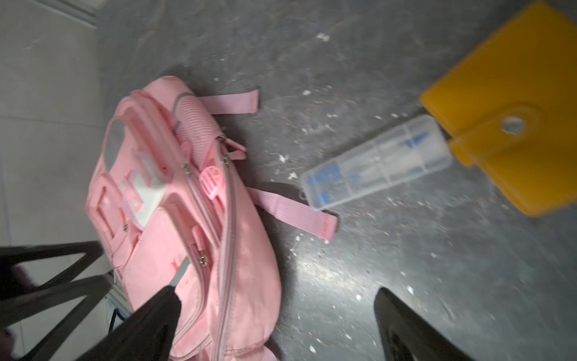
Who's farther from the camera here, the surface at (215,142) or the yellow snap-flap wallet at (506,124)? surface at (215,142)
Who's farther from the camera here, the surface at (513,103) or the surface at (140,67)? surface at (140,67)
Who's farther from the camera here, the surface at (423,338) or the surface at (491,308)? surface at (491,308)
Who's farther from the camera here, the surface at (139,136) or the surface at (214,122)? surface at (139,136)
If you stretched a string from the surface at (214,122) straight to the yellow snap-flap wallet at (506,124), how long would it be in mm? No need to be exact. Number only. 272
